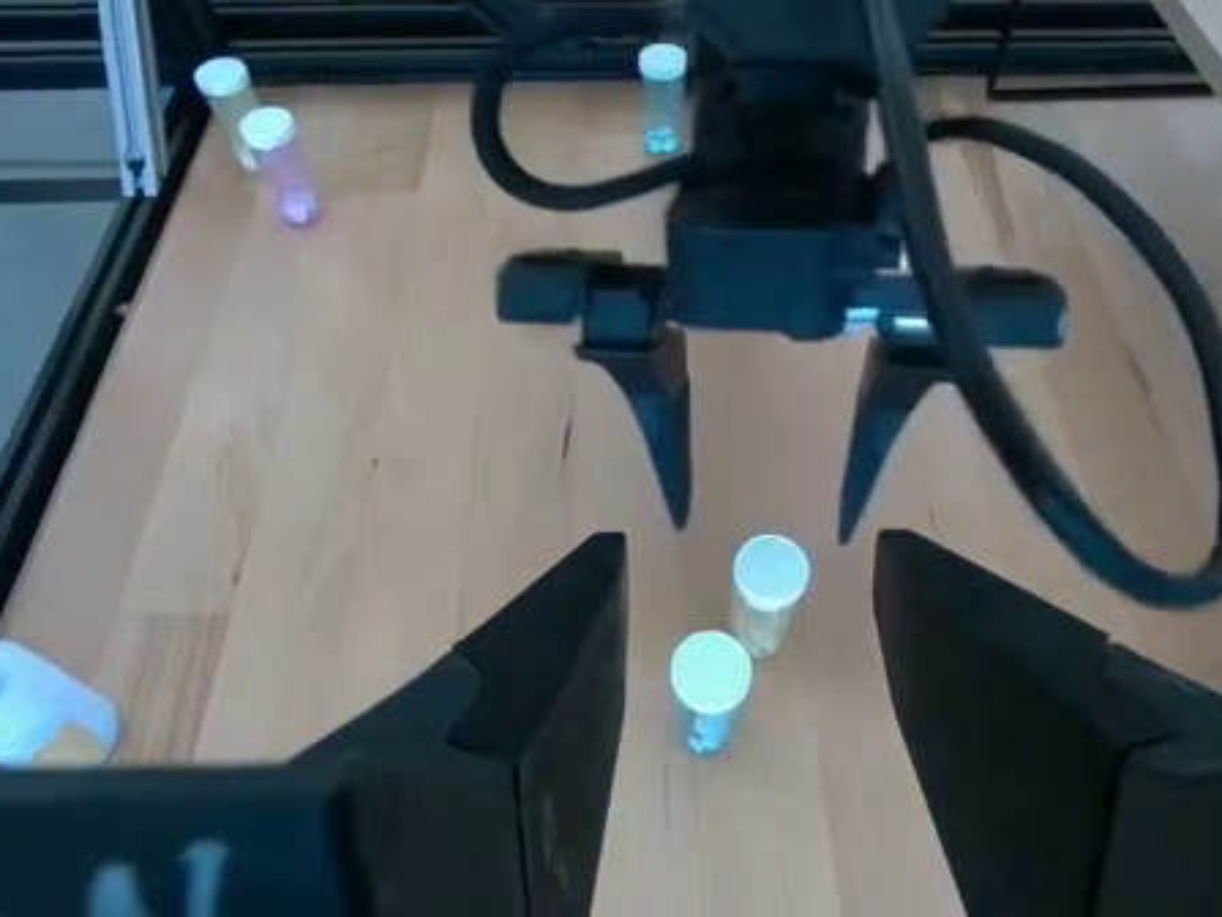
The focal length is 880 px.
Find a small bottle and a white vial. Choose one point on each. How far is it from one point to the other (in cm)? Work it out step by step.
Small bottle: at (265, 126), depth: about 46.3 cm
White vial: at (770, 571), depth: about 31.5 cm
Gap across the image: about 32.8 cm
Depth gap = 46.3 - 31.5 = 14.8 cm
Straight-line distance = sqrt(gap across the image^2 + depth gap^2) = sqrt(32.8^2 + 14.8^2) = 36.0 cm
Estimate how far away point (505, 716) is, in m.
0.062
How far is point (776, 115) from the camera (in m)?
0.260
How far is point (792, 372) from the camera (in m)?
0.444
